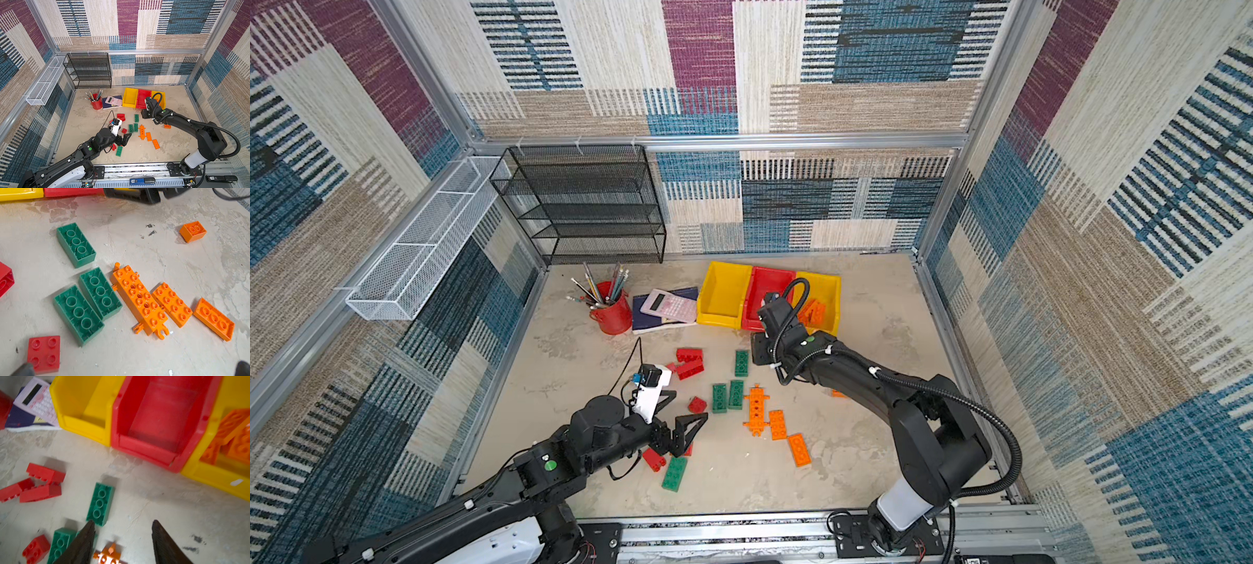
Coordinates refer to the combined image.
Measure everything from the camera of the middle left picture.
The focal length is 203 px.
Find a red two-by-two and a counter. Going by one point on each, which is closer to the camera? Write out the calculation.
Red two-by-two: at (43, 353), depth ≈ 21.5 cm
Counter: at (217, 266), depth ≈ 41.4 cm
Compare the depths: 21.5 < 41.4
Closer: red two-by-two
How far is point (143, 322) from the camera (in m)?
0.28
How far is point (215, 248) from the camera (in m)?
0.45
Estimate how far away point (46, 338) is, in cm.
22.4
